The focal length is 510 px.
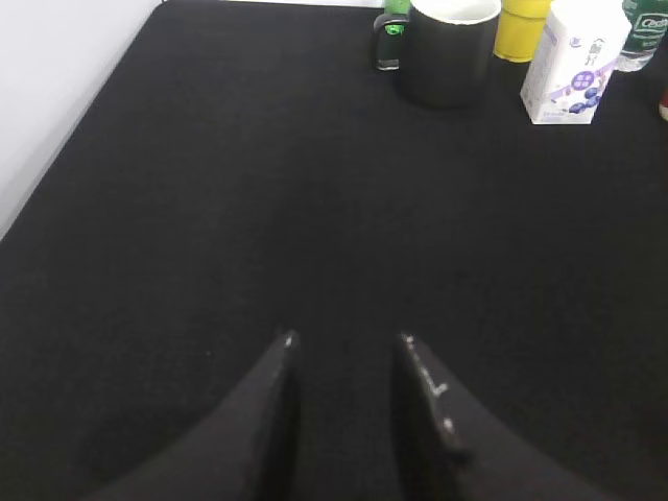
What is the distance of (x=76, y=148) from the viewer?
1.410ft

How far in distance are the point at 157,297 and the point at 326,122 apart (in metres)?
0.219

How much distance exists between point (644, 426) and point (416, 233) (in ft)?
0.585

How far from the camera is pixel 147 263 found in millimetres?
352

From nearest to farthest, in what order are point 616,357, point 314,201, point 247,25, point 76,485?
point 76,485 < point 616,357 < point 314,201 < point 247,25

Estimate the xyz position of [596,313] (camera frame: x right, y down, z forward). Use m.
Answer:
(0.169, 0.052, 0.334)

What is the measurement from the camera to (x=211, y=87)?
1.622 ft

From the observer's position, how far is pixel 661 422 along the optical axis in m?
0.288

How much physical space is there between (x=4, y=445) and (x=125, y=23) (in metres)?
0.433

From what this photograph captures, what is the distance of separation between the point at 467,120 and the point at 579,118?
10.1 centimetres

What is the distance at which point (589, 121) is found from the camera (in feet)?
1.552

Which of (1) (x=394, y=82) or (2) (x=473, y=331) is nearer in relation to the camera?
(2) (x=473, y=331)

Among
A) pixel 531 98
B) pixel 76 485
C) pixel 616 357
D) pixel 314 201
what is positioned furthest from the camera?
pixel 531 98

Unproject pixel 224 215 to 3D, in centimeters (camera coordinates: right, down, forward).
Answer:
(-8.2, -1.3, 38.4)

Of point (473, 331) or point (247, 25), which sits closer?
point (473, 331)

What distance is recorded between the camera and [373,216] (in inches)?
15.22

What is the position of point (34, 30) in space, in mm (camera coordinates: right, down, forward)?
(-244, -166, 423)

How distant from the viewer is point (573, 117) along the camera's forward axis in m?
0.468

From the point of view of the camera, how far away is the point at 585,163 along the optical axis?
43.5 centimetres

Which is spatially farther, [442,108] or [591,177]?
[442,108]

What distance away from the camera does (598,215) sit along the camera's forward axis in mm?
394

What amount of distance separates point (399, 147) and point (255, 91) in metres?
0.154

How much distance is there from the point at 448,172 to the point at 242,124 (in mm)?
184
